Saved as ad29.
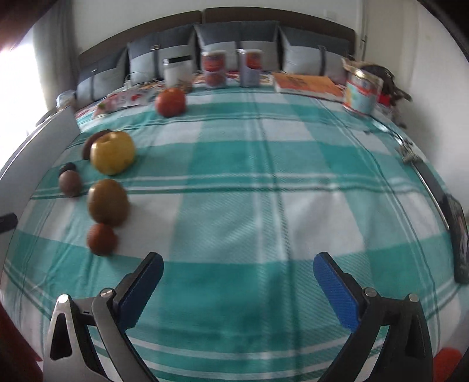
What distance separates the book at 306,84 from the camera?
415 millimetres.
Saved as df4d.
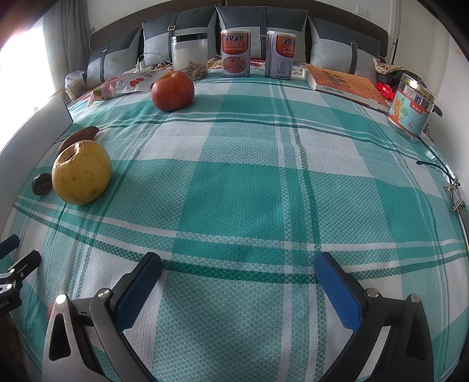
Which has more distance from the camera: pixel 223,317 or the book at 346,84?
The book at 346,84 is deeper.
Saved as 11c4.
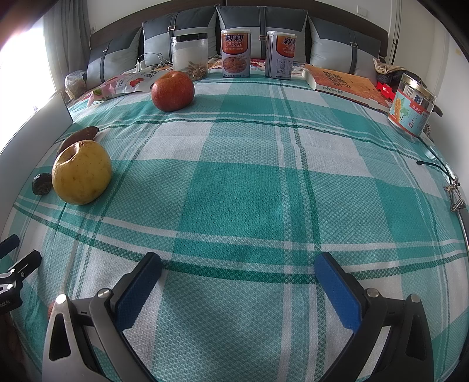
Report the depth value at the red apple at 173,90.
203 millimetres or so.
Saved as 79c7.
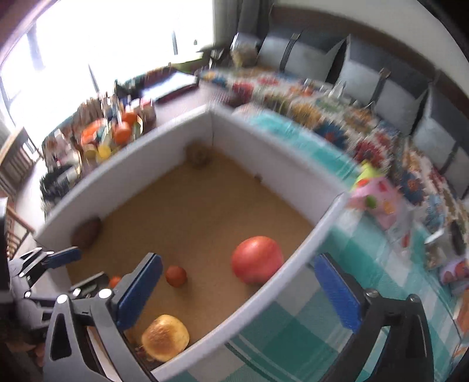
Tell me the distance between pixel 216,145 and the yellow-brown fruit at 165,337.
Straight line: 354 millimetres.
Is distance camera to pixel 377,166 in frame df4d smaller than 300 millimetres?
Yep.
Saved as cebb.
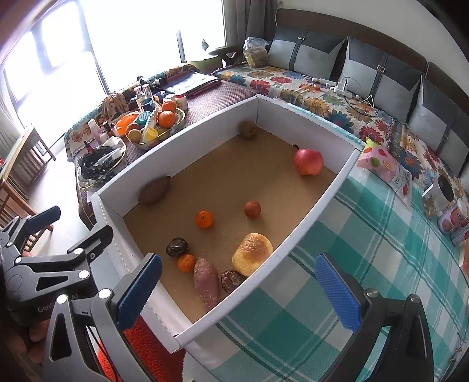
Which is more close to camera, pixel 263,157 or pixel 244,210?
Pixel 244,210 is nearer.
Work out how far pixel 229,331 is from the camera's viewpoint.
It's about 240 millimetres away.
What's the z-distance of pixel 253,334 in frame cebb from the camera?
Around 235 millimetres.
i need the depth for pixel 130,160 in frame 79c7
It's about 275 millimetres away.
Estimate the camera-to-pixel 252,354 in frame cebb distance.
I'd estimate 214 millimetres.
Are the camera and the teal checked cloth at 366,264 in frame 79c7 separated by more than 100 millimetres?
Yep.
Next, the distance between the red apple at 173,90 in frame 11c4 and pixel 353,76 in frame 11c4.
Around 466 millimetres, point to point.
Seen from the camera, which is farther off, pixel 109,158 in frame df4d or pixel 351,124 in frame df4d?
Pixel 351,124 in frame df4d lies farther out.
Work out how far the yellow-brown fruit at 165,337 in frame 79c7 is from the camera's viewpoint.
The camera is 156 millimetres from the yellow-brown fruit at 165,337 in frame 79c7.
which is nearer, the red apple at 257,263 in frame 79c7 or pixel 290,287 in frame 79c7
That's the red apple at 257,263 in frame 79c7.
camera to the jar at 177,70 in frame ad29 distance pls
Maybe 382 millimetres.
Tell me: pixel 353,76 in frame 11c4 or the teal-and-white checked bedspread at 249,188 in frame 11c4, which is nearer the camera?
That's the teal-and-white checked bedspread at 249,188 in frame 11c4.
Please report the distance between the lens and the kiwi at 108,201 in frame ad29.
Roughly 138 millimetres.
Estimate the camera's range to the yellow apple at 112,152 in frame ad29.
Estimated at 184 millimetres.
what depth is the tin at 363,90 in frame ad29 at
I'd say 284 millimetres.
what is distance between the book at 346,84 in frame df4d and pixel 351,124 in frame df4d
My estimate is 194 millimetres.
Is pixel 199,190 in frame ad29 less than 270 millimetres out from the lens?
Yep.
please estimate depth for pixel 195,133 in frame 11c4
It's about 191 millimetres away.
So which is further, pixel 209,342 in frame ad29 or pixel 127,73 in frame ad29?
Pixel 127,73 in frame ad29.
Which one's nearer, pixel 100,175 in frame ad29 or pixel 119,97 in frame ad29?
It's pixel 100,175 in frame ad29.
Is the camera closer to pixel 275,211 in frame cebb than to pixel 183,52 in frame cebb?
Yep.
